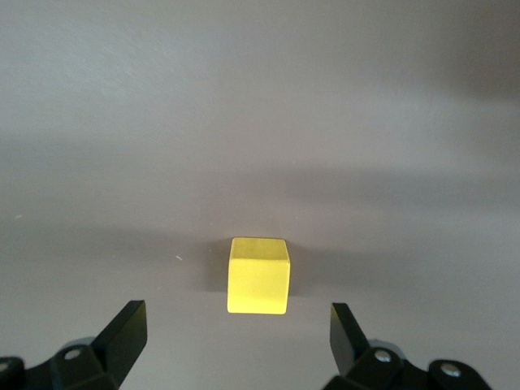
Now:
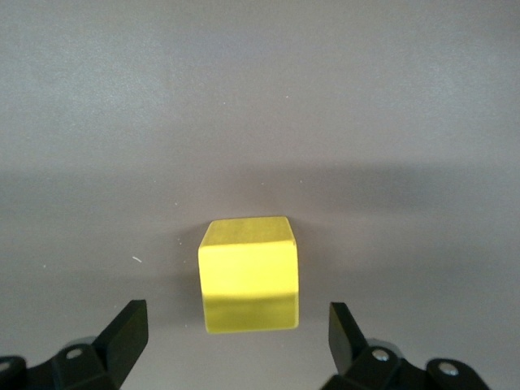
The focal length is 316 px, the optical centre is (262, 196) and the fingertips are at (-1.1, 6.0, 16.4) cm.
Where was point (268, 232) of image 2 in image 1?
[272, 252]
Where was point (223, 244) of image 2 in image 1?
[244, 259]
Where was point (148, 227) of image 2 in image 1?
[189, 236]
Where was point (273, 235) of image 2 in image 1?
[275, 254]
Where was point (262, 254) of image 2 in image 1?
[268, 267]
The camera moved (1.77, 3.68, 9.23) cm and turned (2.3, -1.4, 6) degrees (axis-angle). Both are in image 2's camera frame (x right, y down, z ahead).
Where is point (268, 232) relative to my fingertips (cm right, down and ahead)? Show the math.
Match in image 1: (272, 252)
Lens distortion: small
Corrected for the turn = (272, 252) rotated by (-2.3, 1.4, -6) degrees = (286, 263)
Parallax in y = 263 − 232 = 31 px
Pixels from centre = 263 − 196 = 67 px
Depth = (focal length × move down − pixels from centre × move ahead) ÷ parallax = (316 × 3.68 − 67 × 9.23) ÷ 31 = (1162.88 − 618.41) ÷ 31 = 544.47 ÷ 31 = 17.6 cm
Right of the camera = (x − centre x) × depth ÷ focal length = (268 − 262) × 17.6 ÷ 316 = 0.3 cm
Down from the camera = (y − centre y) × depth ÷ focal length = (232 − 196) × 17.6 ÷ 316 = 2.0 cm
From the fingertips = (right, down, depth) − fingertips = (0.3, 2.0, 17.6) − (-1.1, 6.0, 16.4) = (1.4, -4.0, 1.2) cm
Between the fingers? no
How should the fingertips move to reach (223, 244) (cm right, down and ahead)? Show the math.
Match in image 1: (244, 259)
Lens distortion: small
Corrected for the turn = (244, 259) rotated by (-2.3, 1.4, -6) degrees = (259, 273)
Parallax in x = 259 − 223 = 36 px
Pixels from centre = 259 − 262 = -3 px
Depth = (focal length × move right − pixels from centre × move ahead) ÷ parallax = (316 × 1.77 − (-3) × 9.23) ÷ 36 = (559.32 − (-27.69)) ÷ 36 = 587.01 ÷ 36 = 16.3 cm
Right of the camera = (x − centre x) × depth ÷ focal length = (223 − 262) × 16.3 ÷ 316 = -2.0 cm
Down from the camera = (y − centre y) × depth ÷ focal length = (244 − 196) × 16.3 ÷ 316 = 2.5 cm
From the fingertips = (right, down, depth) − fingertips = (-2.0, 2.5, 16.3) − (-1.1, 6.0, 16.4) = (-0.9, -3.5, -0.1) cm
Between the fingers? no
